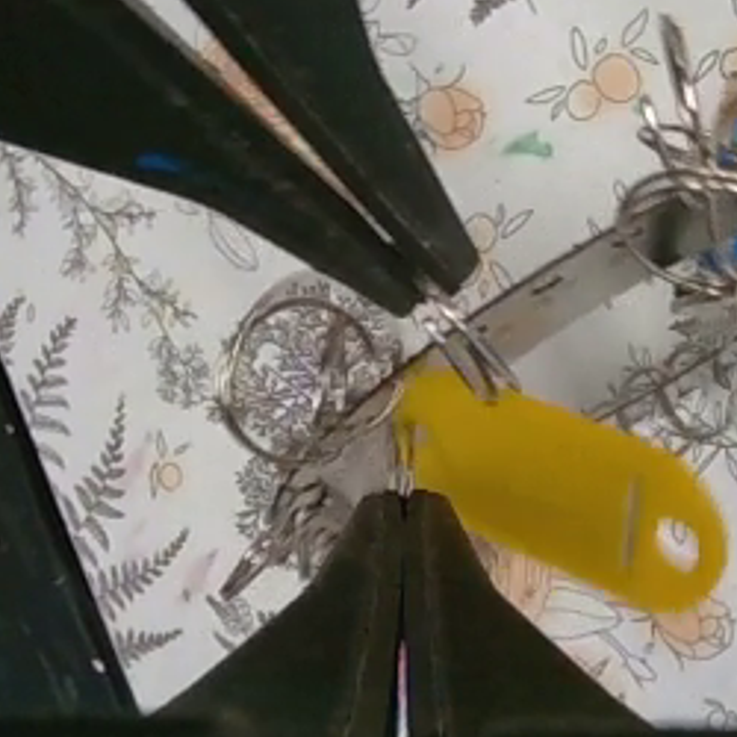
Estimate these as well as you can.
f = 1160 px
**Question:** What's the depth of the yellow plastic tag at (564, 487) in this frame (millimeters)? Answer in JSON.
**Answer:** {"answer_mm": 136}

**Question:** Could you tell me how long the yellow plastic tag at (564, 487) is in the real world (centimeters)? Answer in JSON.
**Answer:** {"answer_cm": 4.5}

